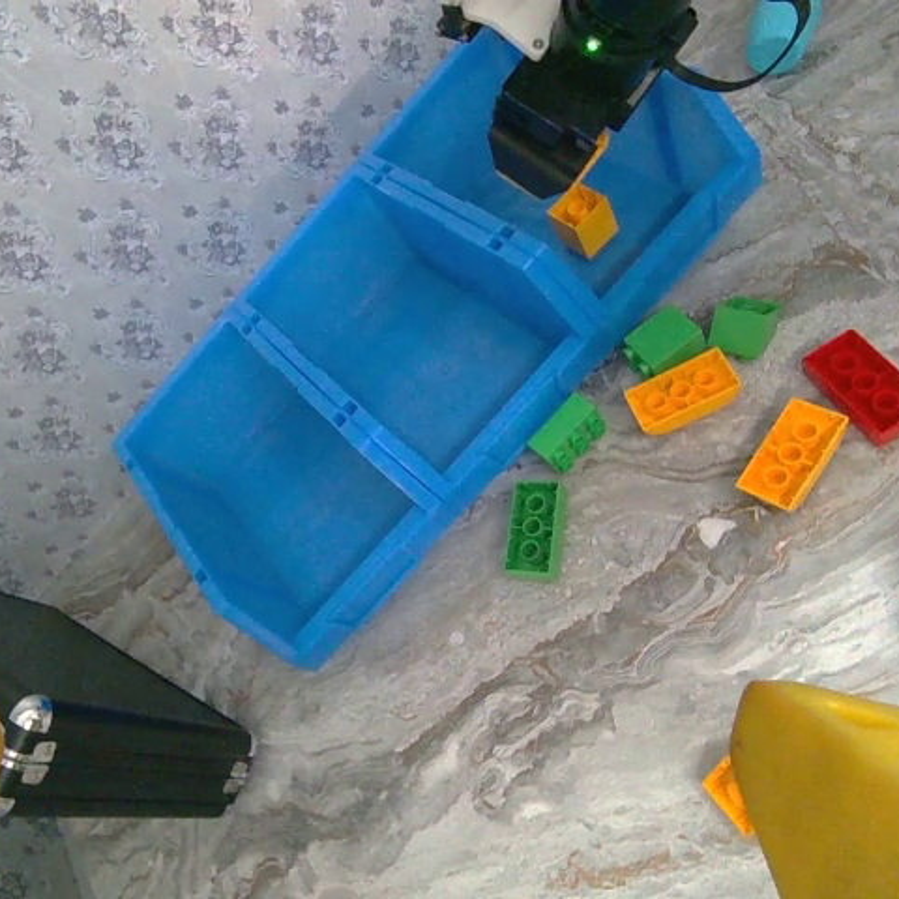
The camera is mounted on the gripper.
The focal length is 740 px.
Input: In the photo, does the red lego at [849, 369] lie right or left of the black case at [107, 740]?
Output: right
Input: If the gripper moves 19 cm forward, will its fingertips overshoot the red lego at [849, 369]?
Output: No
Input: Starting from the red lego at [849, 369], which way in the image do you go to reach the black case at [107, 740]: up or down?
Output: down
